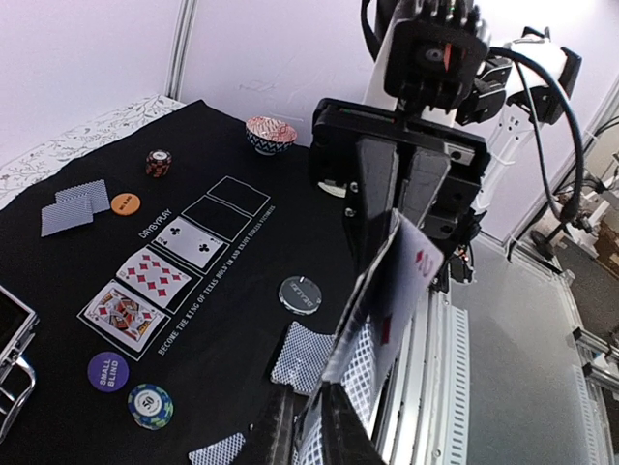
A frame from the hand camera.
[INFO] larger camera distance pixel (165, 412) or pixel (133, 212): pixel (133, 212)
[INFO] camera depth of pixel (143, 160) (cm): 56.0
[INFO] closer: pixel (384, 349) or pixel (112, 124): pixel (384, 349)
[INFO] pixel (272, 288) depth value (cm): 44.9
[INFO] Distance (pixel (112, 124), pixel (272, 288)) (cm): 52.5
[INFO] pixel (125, 190) depth (from camera) (cm): 48.8
